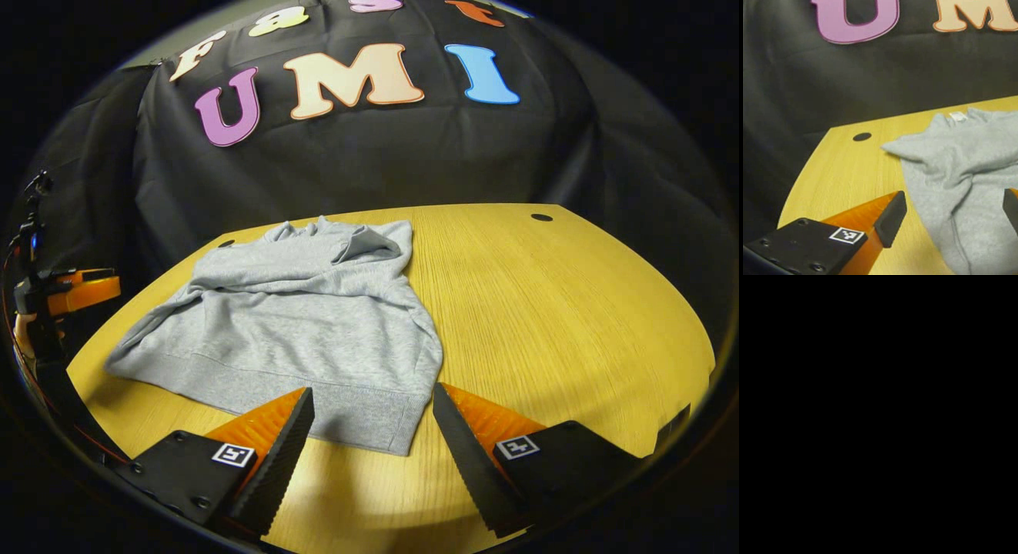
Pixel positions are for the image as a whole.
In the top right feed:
Distance (the table at (853, 166), the sweatshirt at (1015, 172)): 0.340m
farther item, the table at (853, 166) vs the sweatshirt at (1015, 172): the table
estimated 3D distance, the surface at (963, 27) to the surface at (929, 269): 0.727m
deeper object, the surface at (866, 101) vs the surface at (839, 181): the surface at (866, 101)
camera-to-surface at (963, 27) distance: 0.531m
the surface at (929, 269) distance to camera: 0.177m
